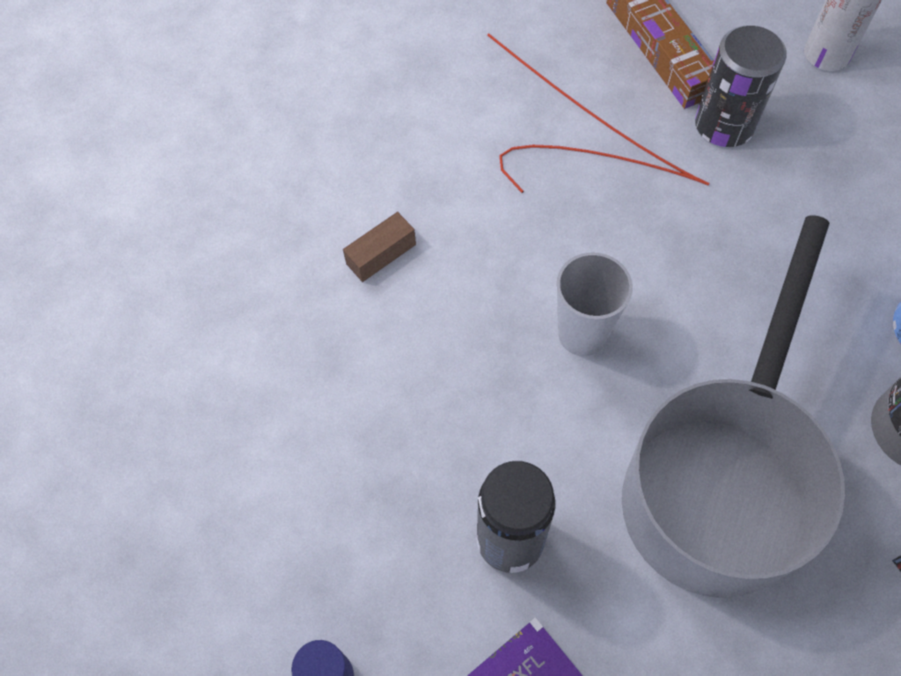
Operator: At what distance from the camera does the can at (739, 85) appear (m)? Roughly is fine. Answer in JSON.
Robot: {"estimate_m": 0.94}
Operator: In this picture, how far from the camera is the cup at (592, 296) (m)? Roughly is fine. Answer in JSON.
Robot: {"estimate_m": 0.92}
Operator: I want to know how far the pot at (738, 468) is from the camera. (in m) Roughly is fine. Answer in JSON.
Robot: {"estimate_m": 0.87}
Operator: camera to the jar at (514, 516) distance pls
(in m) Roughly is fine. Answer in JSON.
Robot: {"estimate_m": 0.71}
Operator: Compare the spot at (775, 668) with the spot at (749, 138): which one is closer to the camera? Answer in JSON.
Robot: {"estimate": "spot at (775, 668)"}
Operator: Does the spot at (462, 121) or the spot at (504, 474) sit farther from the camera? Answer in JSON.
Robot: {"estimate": "spot at (462, 121)"}
